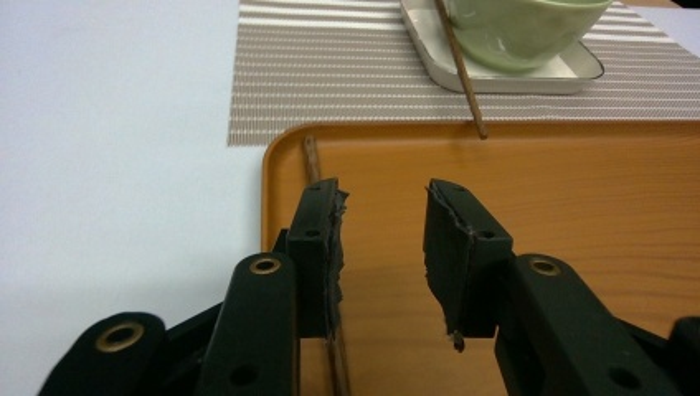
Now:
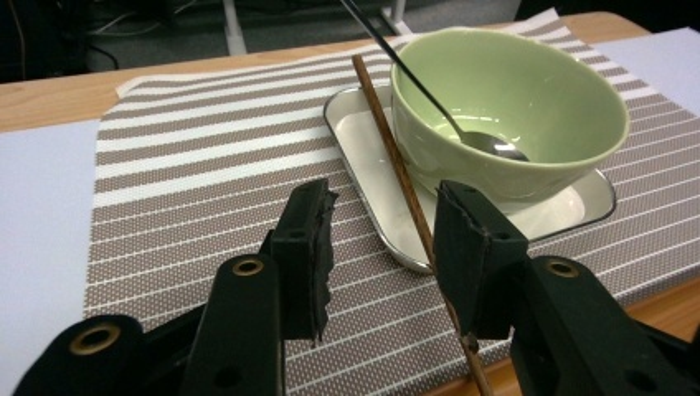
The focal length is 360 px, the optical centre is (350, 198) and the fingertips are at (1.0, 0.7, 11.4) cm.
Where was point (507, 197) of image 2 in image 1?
[534, 47]
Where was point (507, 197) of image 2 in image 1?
[534, 47]
